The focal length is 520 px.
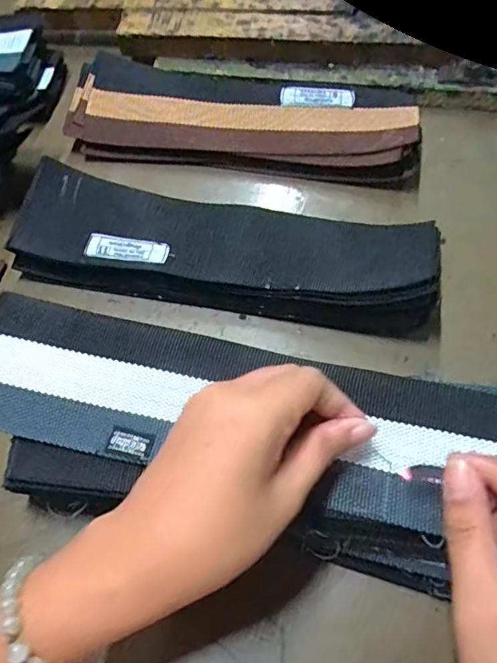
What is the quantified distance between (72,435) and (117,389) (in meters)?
0.03

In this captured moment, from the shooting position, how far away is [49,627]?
0.20 meters

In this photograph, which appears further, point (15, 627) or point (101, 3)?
point (101, 3)

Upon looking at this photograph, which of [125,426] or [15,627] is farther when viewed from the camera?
[125,426]

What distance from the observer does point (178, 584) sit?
0.661 ft

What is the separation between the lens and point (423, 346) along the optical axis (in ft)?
1.16

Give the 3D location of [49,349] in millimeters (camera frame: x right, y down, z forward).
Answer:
(-111, 10, 289)

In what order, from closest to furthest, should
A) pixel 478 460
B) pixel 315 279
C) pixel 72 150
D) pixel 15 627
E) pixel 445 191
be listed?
pixel 15 627
pixel 478 460
pixel 315 279
pixel 445 191
pixel 72 150

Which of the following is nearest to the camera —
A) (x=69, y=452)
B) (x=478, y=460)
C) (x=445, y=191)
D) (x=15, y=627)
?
(x=15, y=627)

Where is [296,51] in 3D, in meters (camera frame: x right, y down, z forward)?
(0.043, -0.253, 0.469)

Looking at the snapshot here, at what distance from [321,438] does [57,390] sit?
0.494 feet

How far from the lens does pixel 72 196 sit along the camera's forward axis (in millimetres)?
391

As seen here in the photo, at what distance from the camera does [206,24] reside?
47.6 cm

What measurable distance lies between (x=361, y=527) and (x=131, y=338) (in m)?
0.16

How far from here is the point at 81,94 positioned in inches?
17.82

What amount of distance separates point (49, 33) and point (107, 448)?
40.6cm

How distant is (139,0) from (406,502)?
504 millimetres

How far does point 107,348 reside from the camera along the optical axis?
11.56 inches

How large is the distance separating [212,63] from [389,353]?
0.32m

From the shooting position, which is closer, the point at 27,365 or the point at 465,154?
the point at 27,365

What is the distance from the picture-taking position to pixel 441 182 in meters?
0.42

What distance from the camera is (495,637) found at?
193 mm

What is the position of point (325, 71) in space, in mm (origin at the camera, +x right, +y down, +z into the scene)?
(71, -238, 475)
